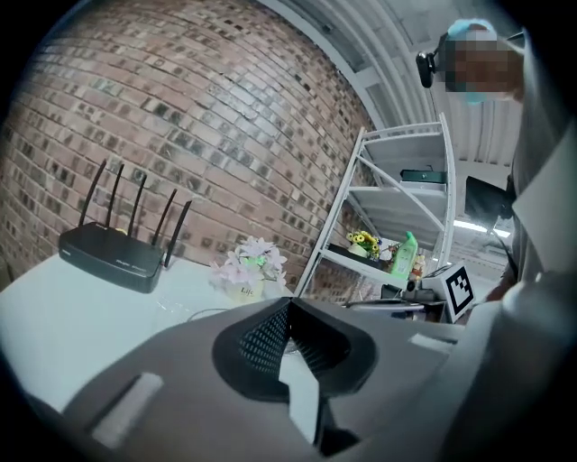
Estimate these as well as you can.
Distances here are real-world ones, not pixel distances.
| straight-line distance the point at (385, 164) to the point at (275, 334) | 1321 mm |
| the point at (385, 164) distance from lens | 919 mm |
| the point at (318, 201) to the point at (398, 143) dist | 713 mm |
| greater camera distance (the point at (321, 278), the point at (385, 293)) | the point at (385, 293) |
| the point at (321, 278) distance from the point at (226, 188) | 823 mm |
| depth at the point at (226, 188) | 485 mm |
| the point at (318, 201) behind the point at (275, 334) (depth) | 688 mm |
